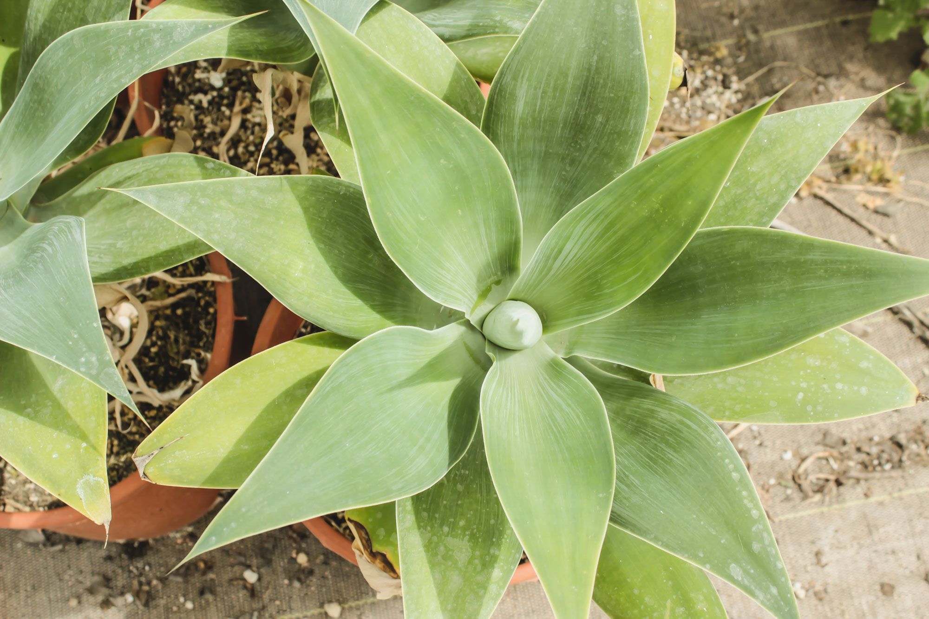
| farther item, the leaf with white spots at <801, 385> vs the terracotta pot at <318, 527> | the terracotta pot |
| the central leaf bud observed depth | 19 inches |
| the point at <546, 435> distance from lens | 19 inches |
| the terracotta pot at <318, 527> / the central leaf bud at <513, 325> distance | 11 inches |
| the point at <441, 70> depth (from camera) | 21 inches |
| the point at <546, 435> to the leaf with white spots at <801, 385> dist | 6 inches |
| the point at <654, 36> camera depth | 22 inches |
